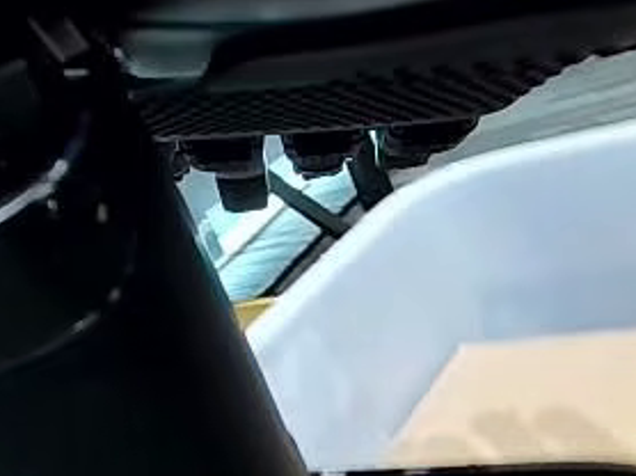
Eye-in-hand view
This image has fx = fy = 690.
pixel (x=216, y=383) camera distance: 6.7 centimetres
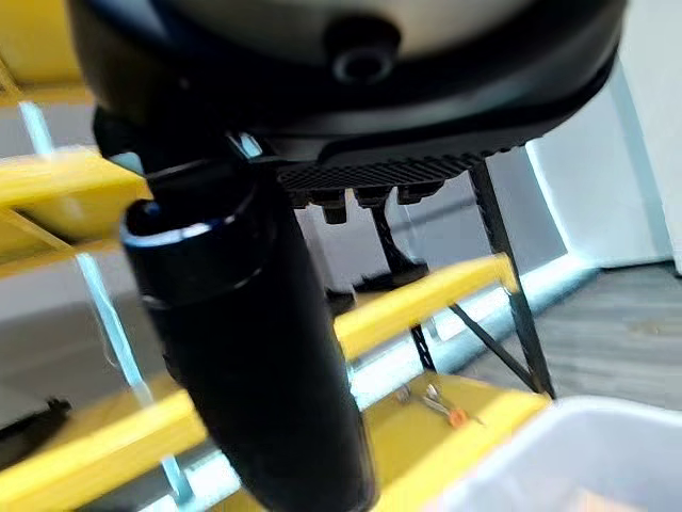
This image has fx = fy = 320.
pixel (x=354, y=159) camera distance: 6.5 centimetres
